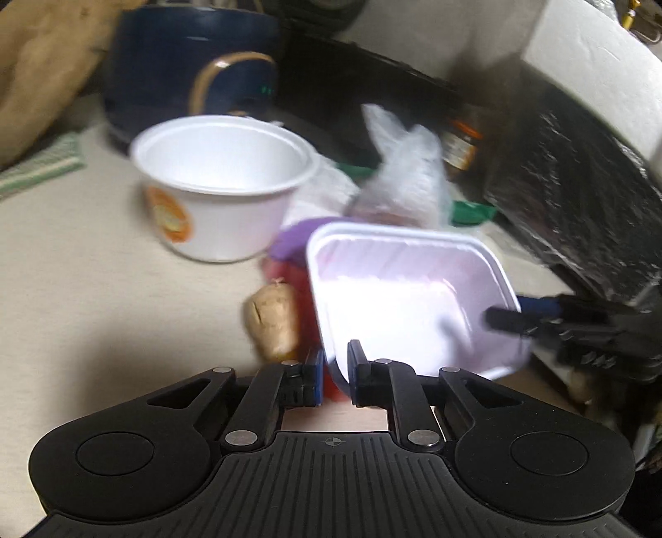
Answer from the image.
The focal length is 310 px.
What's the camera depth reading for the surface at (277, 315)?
About 189 millimeters.

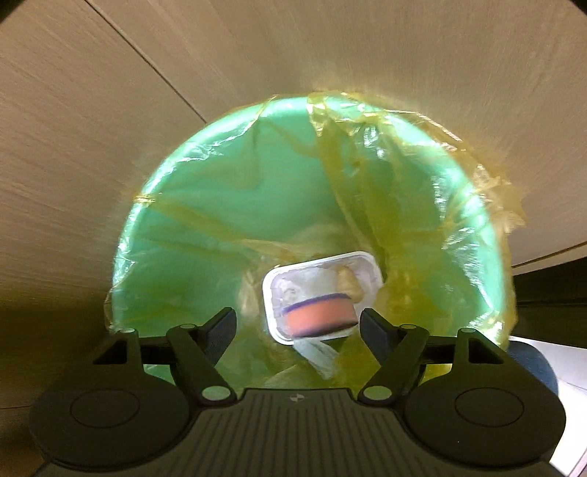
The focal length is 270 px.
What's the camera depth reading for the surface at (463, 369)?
About 59 millimeters.

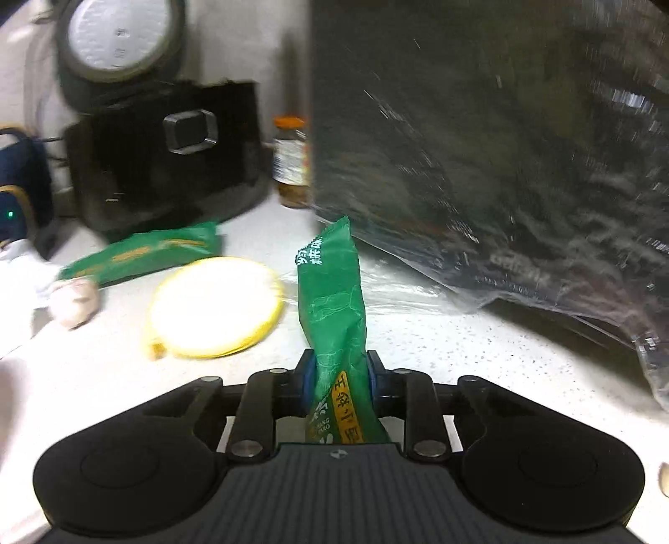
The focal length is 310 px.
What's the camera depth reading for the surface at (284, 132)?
About 342 millimeters.

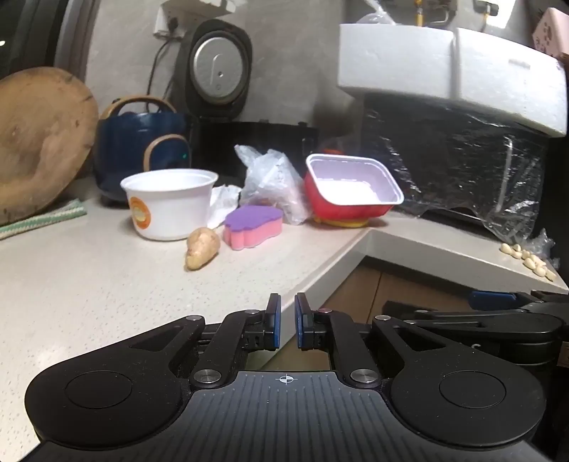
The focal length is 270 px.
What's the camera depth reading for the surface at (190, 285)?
About 252 millimeters.

